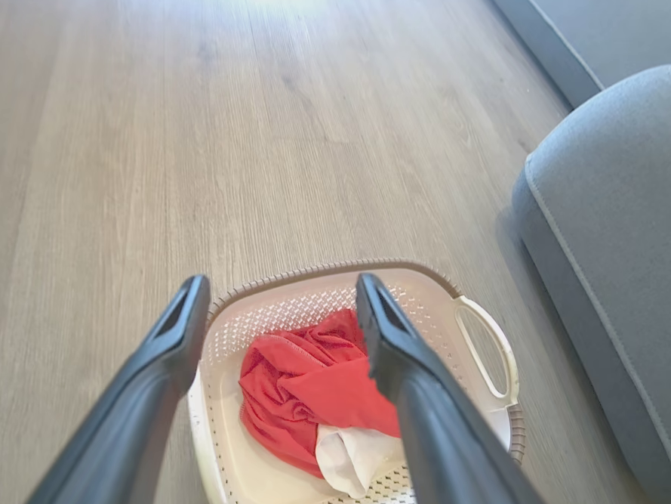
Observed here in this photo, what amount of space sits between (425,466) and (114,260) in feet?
1.639

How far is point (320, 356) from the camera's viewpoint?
16.88 inches

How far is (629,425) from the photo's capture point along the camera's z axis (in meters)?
0.520

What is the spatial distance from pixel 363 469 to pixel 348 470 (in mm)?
17

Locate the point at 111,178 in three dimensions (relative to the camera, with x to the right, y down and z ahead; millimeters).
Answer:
(-333, -109, 510)

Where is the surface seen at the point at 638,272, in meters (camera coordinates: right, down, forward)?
(0.371, 0.024, 0.486)

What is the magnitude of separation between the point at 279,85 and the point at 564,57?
0.782 m

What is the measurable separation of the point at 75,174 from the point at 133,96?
18.7cm

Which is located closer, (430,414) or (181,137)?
(430,414)

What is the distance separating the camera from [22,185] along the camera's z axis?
46.0 centimetres

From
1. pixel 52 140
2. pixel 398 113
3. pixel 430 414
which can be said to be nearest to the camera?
pixel 430 414

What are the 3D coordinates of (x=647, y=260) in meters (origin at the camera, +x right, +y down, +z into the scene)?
(0.376, 0.009, 0.477)

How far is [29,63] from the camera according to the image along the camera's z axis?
1.799 ft

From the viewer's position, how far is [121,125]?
55.5 centimetres

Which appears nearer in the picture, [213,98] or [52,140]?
[52,140]

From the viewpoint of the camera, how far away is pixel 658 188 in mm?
464

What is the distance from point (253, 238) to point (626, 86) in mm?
546

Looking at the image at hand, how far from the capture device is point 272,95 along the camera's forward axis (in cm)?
69.8

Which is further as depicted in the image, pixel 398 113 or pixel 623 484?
pixel 398 113

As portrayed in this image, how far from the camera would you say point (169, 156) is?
1.836 feet

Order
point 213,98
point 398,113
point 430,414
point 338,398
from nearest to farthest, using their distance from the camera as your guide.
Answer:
point 430,414 < point 338,398 < point 213,98 < point 398,113

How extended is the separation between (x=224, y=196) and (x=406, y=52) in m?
0.651

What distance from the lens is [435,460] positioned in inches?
2.55
